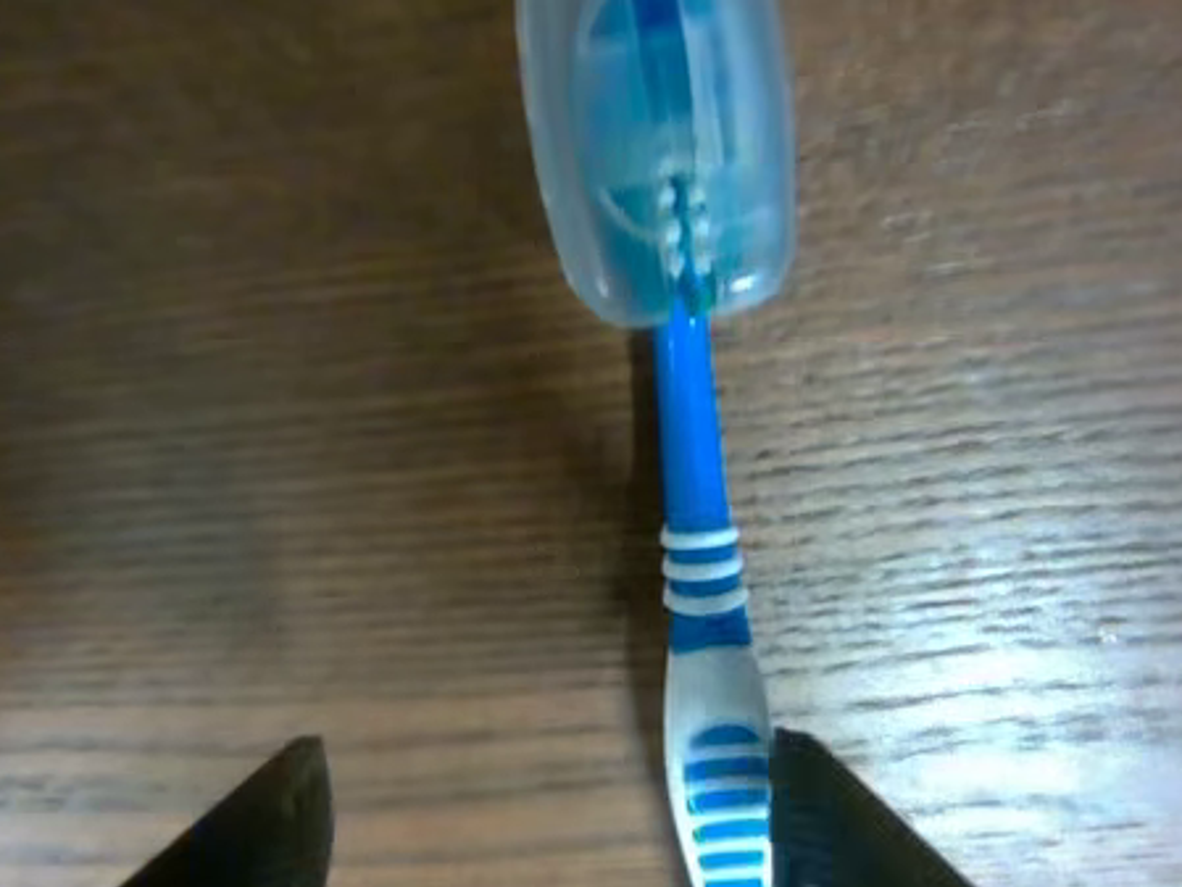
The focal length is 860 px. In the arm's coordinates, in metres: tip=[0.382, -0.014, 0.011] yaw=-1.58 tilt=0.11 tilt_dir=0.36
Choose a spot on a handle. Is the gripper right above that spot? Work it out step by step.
Handle: at (691, 527)
Spot straight below the gripper: (536, 668)
Error right in the picture ≈ 0.018 m
Error up in the picture ≈ 0.025 m
Picture right, in the arm's axes = (cos(yaw), sin(yaw)) = (cos(-1.58), sin(-1.58)) = (-0.009, -1.000)
Picture up, in the arm's axes = (-sin(yaw), cos(yaw)) = (1.000, -0.009)
Move = error right × picture right + error up × picture up = 0.018 × (-0.009, -1.000) + 0.025 × (1.000, -0.009) = (0.025, -0.018) m
Target = tip + move = (0.382, -0.014) + (0.025, -0.018) = (0.407, -0.032) m
Distance to move = √(0.025² + (-0.018)²) = 0.031 m
Lined up (within 0.02 m)? 0.031 ≥ 0.02, so no
